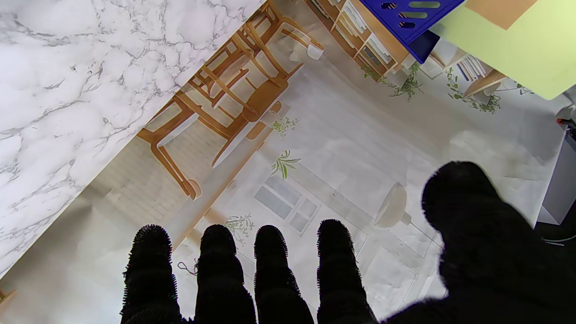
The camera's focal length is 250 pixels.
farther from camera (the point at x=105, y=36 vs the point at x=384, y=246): The point at x=384, y=246.
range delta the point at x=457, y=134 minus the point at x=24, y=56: 66.5cm.
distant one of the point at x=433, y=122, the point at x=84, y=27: The point at x=433, y=122.
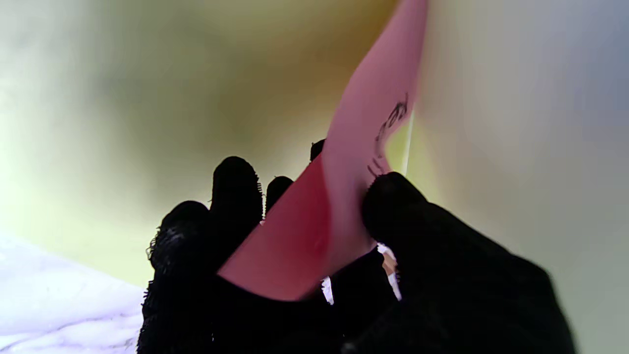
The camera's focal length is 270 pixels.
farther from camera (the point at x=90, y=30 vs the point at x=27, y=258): The point at x=27, y=258.
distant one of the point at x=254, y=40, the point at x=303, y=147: The point at x=303, y=147.
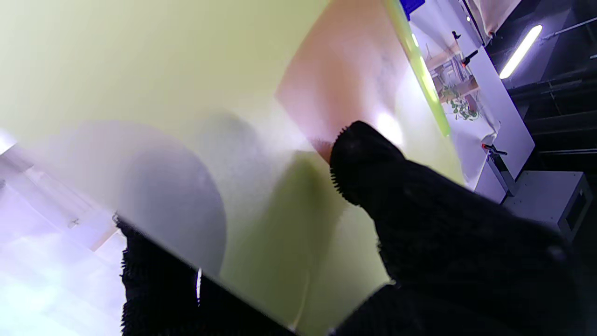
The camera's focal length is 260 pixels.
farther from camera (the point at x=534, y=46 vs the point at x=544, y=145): The point at x=534, y=46.
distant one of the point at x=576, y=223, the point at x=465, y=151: The point at x=576, y=223.
